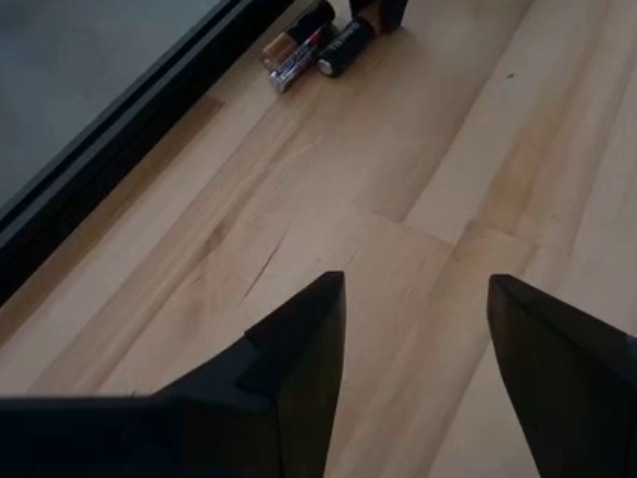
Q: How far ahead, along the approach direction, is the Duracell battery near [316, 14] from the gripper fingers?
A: About 177mm, forward only.
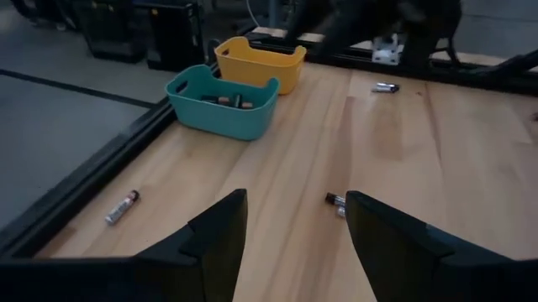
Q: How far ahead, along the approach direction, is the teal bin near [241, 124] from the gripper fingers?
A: About 260mm, forward only.
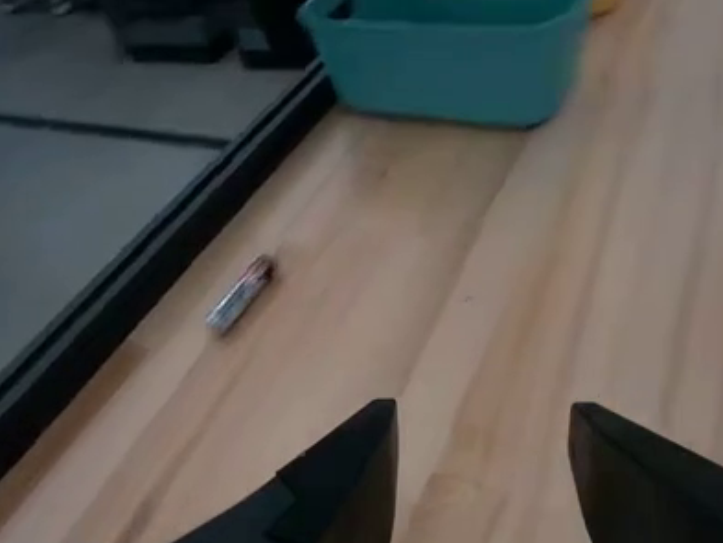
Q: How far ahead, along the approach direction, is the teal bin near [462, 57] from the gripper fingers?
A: About 232mm, forward only.
